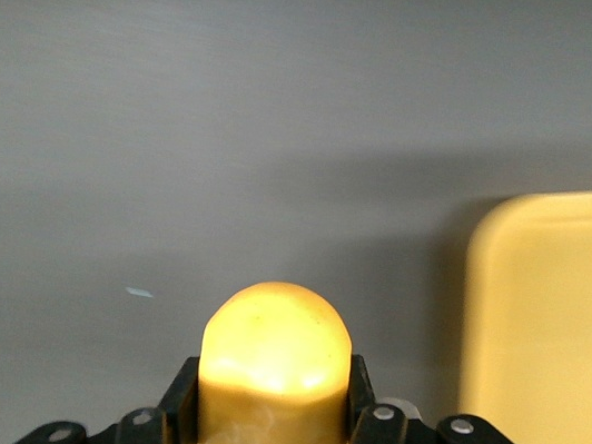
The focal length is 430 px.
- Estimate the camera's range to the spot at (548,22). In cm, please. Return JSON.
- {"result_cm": 24.8}
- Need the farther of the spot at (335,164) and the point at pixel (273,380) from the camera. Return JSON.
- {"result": "spot at (335,164)"}
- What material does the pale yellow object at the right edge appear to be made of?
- Apparently plastic
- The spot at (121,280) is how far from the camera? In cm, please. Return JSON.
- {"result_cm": 29.9}
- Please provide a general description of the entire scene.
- A smooth grey surface fills most of the view, with soft shadows falling across it. At the bottom centre, a brightly lit yellow object with a rounded top appears between black mechanical parts fitted with screws. A pale yellow object with a rounded corner is partly visible at the right edge.
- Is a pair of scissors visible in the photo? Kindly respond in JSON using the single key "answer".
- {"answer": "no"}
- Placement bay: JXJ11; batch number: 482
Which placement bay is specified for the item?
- JXJ11
